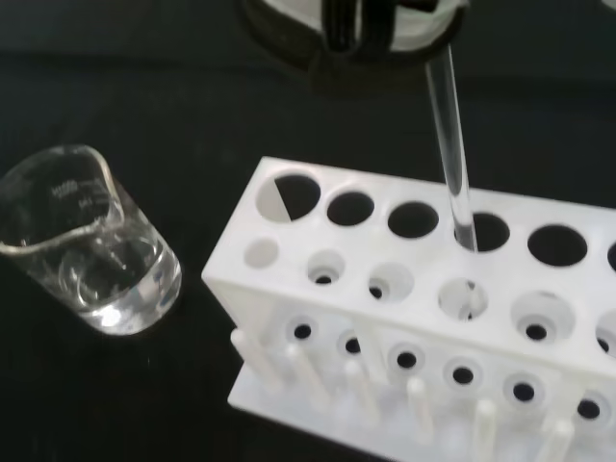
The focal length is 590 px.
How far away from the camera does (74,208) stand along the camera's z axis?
0.342 m

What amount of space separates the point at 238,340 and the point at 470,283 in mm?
101

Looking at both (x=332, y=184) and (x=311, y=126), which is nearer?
(x=332, y=184)

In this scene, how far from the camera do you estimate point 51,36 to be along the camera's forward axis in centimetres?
56.2

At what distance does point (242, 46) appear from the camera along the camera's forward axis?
49.3cm

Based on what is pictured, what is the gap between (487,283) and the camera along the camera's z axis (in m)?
0.227

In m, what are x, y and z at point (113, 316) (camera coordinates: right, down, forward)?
(-0.112, 0.048, 0.336)

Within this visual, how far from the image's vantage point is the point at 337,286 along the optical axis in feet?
0.786

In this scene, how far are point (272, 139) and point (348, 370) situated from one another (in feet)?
0.711

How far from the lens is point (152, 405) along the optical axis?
1.068ft

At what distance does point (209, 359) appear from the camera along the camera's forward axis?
334 millimetres

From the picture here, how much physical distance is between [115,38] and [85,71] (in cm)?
4.6

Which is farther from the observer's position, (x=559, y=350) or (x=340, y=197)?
(x=340, y=197)

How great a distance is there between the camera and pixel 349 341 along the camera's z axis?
1.058 feet

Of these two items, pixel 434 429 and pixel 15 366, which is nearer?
pixel 434 429

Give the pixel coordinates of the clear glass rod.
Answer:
[450, 145]

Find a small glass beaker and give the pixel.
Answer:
(90, 242)

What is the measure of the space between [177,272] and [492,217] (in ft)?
0.652

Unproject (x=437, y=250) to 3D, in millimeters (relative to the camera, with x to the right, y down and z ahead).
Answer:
(52, 8, 240)
